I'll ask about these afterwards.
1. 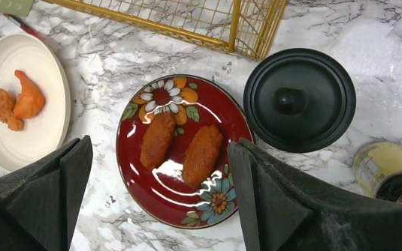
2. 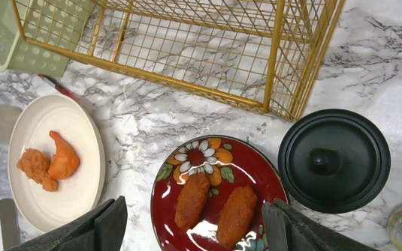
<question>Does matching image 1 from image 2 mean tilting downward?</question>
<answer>yes</answer>
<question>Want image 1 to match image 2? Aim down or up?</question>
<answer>up</answer>
